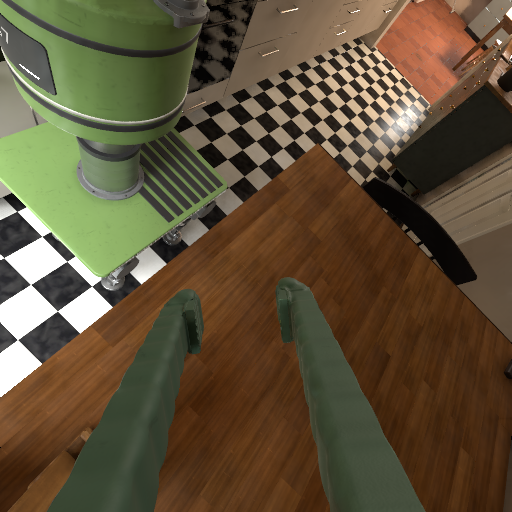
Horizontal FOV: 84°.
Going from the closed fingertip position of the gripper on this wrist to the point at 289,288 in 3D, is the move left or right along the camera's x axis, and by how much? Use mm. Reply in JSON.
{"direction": "right", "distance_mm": 39}

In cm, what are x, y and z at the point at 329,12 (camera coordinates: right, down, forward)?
(51.3, -170.0, 197.3)

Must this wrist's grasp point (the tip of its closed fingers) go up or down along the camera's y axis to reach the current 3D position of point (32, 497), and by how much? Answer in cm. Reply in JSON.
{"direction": "down", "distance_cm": 15.7}

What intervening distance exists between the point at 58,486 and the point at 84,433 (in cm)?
5.5

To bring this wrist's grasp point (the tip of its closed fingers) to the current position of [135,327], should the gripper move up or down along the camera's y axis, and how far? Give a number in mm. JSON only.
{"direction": "down", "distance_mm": 60}

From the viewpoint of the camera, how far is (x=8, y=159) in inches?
32.49

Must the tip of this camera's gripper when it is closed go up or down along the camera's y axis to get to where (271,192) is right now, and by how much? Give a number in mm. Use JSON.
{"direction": "up", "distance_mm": 180}

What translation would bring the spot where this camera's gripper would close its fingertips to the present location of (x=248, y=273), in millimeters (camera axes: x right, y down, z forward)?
(0, -12, 283)

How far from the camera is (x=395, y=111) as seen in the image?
3.04m

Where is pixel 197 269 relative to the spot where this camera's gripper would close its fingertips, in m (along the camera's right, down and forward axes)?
(-0.085, -0.021, 0.247)

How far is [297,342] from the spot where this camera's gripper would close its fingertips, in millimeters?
87

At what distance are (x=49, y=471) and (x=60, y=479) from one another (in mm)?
14

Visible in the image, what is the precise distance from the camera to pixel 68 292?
121.0 centimetres

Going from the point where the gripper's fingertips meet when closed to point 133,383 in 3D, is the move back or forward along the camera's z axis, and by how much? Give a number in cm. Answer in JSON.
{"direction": "back", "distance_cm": 11.3}

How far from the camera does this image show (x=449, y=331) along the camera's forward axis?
26.43 inches

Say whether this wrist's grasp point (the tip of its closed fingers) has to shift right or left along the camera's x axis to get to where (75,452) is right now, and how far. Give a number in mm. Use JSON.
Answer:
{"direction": "left", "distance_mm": 192}

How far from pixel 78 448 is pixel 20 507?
11.1 centimetres

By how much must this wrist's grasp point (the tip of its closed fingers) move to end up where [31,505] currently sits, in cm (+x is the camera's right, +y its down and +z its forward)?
(-16.8, 15.8, -0.2)

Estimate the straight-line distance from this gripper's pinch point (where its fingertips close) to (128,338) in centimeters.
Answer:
24.8

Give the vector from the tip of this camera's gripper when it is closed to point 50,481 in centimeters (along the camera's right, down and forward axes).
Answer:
(-17.8, 16.7, 3.4)
